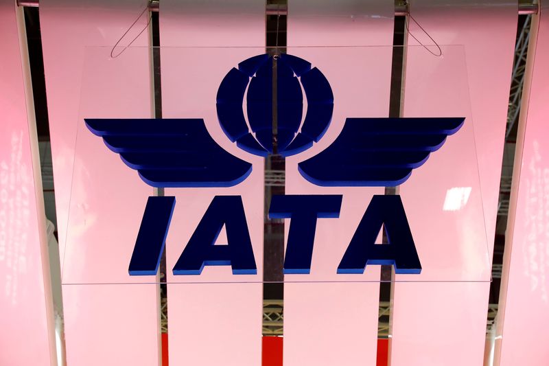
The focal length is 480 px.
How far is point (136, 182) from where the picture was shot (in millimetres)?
2514

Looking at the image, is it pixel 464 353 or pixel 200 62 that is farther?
pixel 464 353

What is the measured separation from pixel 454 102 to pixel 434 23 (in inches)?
33.1

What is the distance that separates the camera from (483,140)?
325 cm

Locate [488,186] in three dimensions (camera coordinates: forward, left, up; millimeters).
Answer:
(3309, -1472, -24)

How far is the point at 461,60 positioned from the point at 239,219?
1.41 m

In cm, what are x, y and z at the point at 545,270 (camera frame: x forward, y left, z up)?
(346, -194, -63)

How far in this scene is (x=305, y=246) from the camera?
238 centimetres

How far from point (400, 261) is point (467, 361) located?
1710 mm

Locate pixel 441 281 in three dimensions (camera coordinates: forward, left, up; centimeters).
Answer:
(239, -83, -49)

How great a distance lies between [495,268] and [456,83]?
589 centimetres

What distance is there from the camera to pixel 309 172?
2.45 metres

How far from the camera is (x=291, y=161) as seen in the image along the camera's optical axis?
8.18 ft

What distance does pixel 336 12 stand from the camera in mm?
3086

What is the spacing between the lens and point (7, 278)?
11.2 ft

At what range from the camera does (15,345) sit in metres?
3.54

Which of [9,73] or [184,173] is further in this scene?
[9,73]

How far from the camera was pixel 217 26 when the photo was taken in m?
3.10

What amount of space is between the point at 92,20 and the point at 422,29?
209 cm

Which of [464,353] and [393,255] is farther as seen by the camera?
[464,353]

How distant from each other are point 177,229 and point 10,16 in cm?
185
